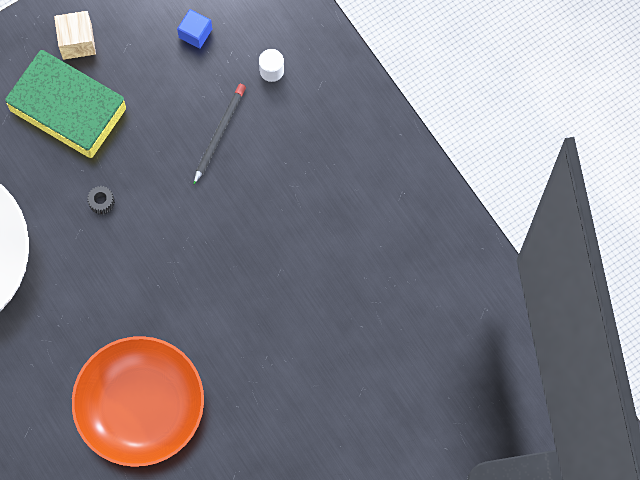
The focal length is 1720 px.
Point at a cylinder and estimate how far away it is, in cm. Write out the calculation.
Location: (271, 65)
Edges: (271, 49), (271, 81)
Apparent span = 81 − 49 = 32 px
Physical span ≈ 3.6 cm
Distance = focal length × physical span / apparent span = 1720 × 3.6 / 32 = 193.5 cm
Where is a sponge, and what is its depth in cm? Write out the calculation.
Location: (66, 103)
Edges: (21, 77), (110, 129)
Apparent span = √((110 − 21)² + (129 − 77)²) = 103 px
Physical span ≈ 11.5 cm
Distance = focal length × physical span / apparent span = 1720 × 11.5 / 103 = 192.0 cm
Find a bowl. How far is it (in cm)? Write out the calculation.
Location: (137, 401)
Edges: (72, 401), (203, 401)
Apparent span = 203 − 72 = 131 px
Physical span ≈ 13.8 cm
Distance = focal length × physical span / apparent span = 1720 × 13.8 / 131 = 181.2 cm
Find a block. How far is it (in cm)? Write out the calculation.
Location: (75, 35)
Edges: (71, 13), (78, 56)
Apparent span = √((78 − 71)² + (56 − 13)²) = 44 px
Physical span ≈ 5.0 cm
Distance = focal length × physical span / apparent span = 1720 × 5.0 / 44 = 195.5 cm
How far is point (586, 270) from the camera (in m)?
1.412
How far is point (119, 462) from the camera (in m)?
1.789
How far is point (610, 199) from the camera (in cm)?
276.3
